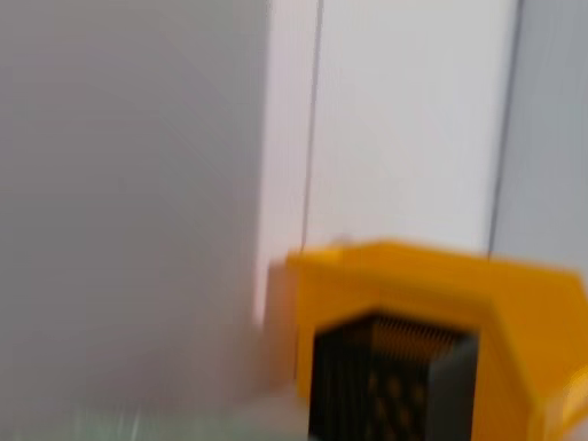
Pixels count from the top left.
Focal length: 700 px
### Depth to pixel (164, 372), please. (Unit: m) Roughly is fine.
0.49 meters

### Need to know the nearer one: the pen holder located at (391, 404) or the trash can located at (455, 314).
the pen holder

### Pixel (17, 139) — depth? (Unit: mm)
386 millimeters

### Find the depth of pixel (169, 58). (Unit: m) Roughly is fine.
0.45 meters

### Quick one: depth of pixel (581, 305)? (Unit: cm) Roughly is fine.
53 centimeters

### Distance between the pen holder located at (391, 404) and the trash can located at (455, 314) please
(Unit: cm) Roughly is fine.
11 centimeters

